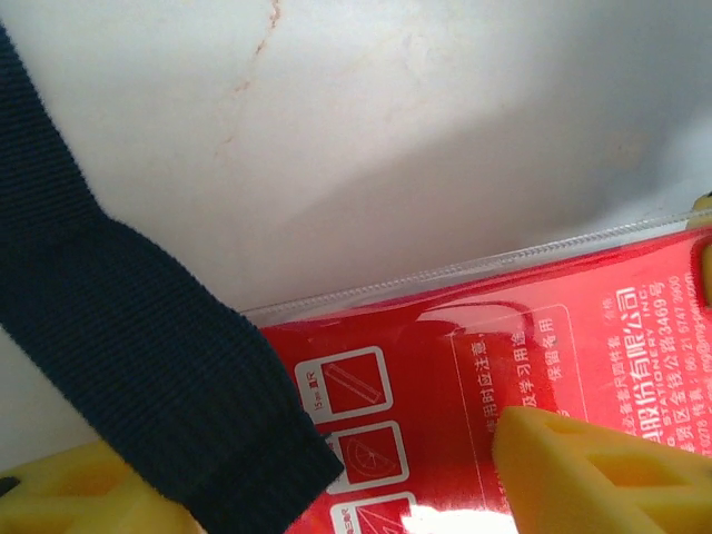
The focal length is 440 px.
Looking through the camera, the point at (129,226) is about 8 centimetres away.
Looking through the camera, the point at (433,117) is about 12 centimetres away.
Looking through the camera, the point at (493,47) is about 13 centimetres away.
